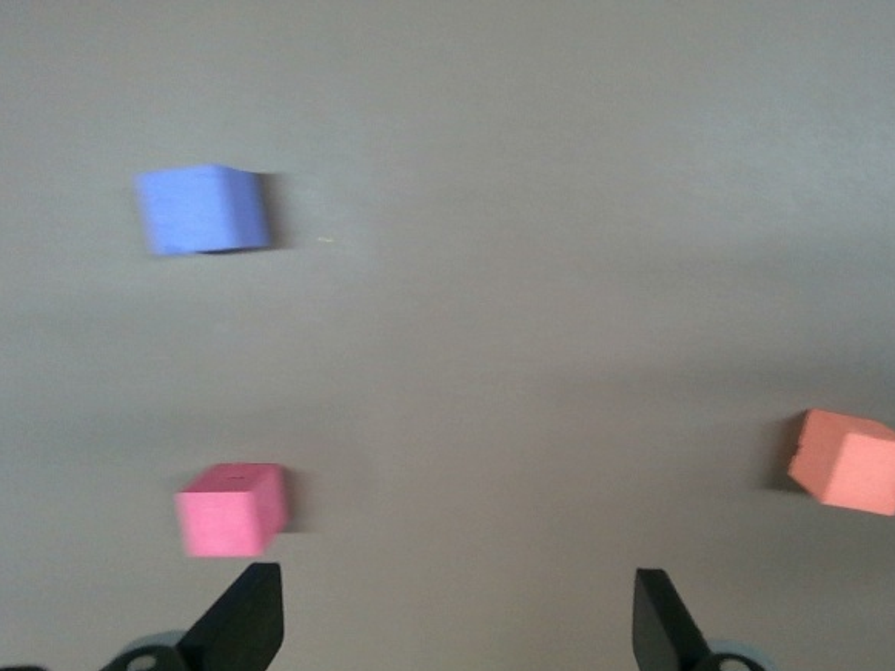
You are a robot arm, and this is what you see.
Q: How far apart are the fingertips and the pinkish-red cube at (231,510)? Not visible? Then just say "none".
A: 0.390 m.
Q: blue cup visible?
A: No.
